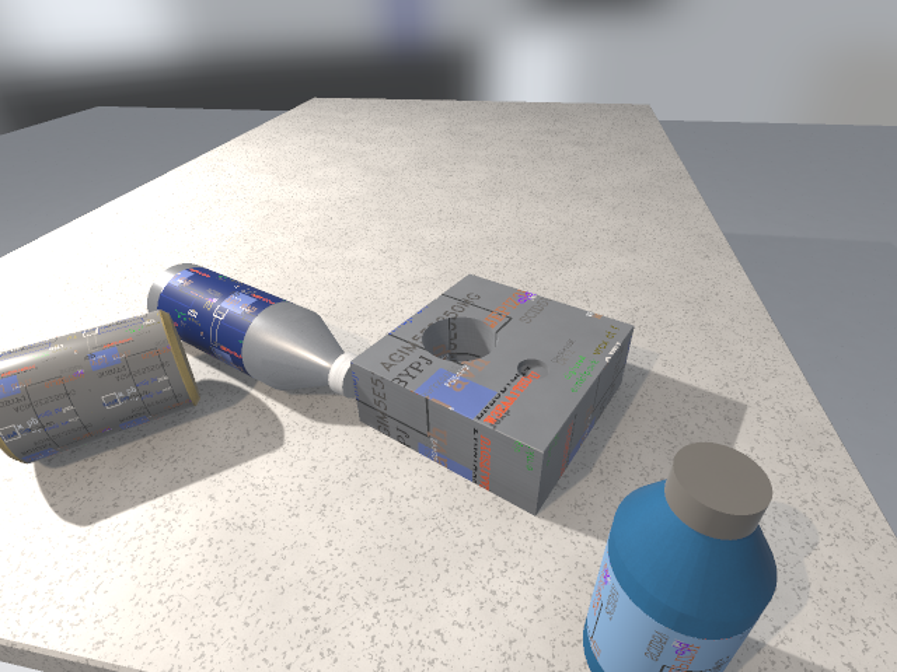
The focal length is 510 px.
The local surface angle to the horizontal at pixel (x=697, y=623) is 88°.
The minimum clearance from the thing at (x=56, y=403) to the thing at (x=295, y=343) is 6 millimeters.
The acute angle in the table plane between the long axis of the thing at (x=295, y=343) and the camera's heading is 56°.
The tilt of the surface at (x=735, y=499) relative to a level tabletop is 0°.
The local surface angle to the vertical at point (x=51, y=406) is 24°.
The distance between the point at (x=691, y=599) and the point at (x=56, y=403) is 353 millimeters.
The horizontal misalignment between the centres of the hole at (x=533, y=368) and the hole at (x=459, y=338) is 58 millimeters.
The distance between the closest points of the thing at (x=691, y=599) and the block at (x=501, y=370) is 56 millimeters.
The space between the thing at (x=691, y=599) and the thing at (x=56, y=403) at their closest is 281 millimeters.
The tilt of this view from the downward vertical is 55°.
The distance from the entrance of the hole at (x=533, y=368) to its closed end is 5 millimeters.
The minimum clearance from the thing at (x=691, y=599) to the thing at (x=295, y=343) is 195 millimeters.
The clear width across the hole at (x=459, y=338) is 53 millimeters.
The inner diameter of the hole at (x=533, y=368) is 21 millimeters.
